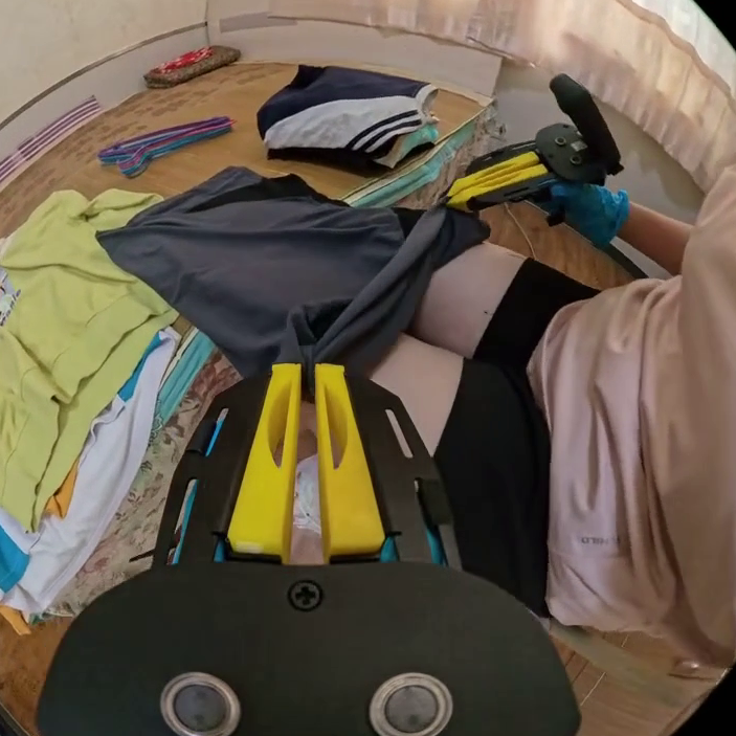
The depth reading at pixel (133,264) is 0.33 meters.
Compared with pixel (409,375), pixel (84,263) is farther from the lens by 0.05 meters.
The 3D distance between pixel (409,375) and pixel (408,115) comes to 0.50 meters.
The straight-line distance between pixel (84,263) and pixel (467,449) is 0.59 meters.
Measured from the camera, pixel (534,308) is 0.30 meters away.
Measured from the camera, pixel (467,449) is 0.23 meters away.
